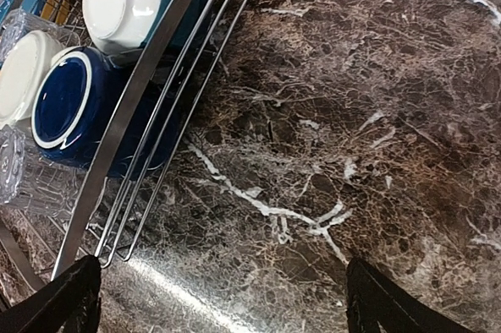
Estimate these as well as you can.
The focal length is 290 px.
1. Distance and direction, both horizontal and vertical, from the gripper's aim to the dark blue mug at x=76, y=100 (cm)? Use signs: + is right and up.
-9.2, 3.3
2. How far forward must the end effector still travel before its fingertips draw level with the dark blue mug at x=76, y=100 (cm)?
9.5
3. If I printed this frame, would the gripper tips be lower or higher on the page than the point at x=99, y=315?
higher
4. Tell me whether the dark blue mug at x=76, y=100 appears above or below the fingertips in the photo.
above
